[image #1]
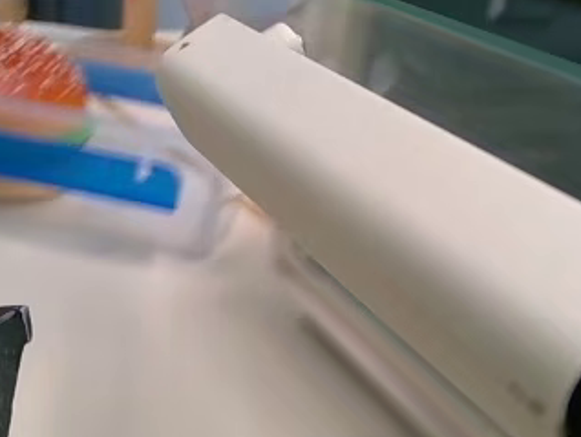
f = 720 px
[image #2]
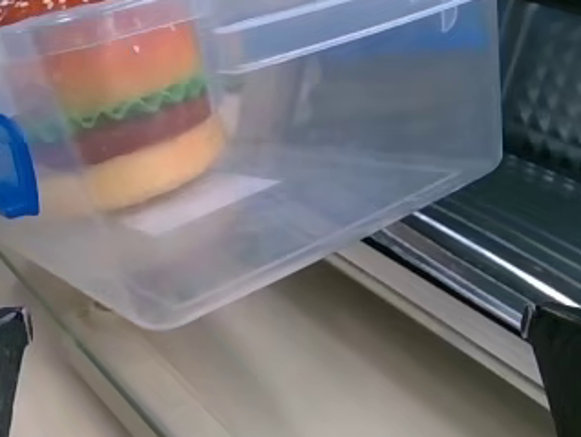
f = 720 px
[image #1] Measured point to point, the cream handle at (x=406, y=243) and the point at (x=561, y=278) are 2.0 centimeters apart.
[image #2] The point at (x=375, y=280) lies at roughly 32.1 centimeters from the camera.
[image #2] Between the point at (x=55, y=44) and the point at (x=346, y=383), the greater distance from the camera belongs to the point at (x=346, y=383).
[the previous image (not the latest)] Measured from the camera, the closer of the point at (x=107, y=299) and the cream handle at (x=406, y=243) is the cream handle at (x=406, y=243).
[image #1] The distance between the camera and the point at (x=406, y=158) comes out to 10.5 centimeters.
